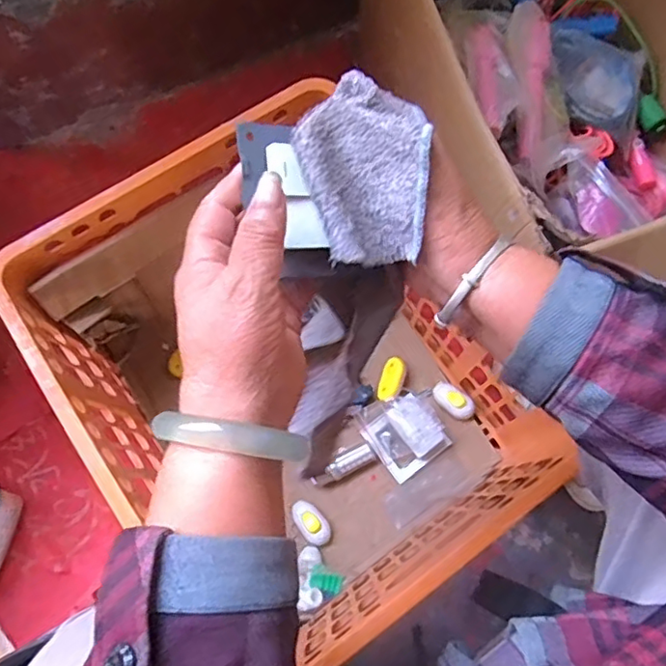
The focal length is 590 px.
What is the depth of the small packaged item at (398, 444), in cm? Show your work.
Edge pixels: (374, 402), (420, 469)
Actual size ≈ 10.5 cm
Apparent size = √((420 − 374)² + (469 − 402)²) = 81 px
Depth = focal length × actual size ÷ apparent size = 590 × 10.5 ÷ 81 = 76.5 cm
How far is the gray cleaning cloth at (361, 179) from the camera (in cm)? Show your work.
Edge pixels: (361, 72), (363, 266)
Actual size ≈ 10.2 cm
Apparent size = √((363 − 361)² + (266 − 72)²) = 194 px
Depth = focal length × actual size ÷ apparent size = 590 × 10.2 ÷ 194 = 31.0 cm
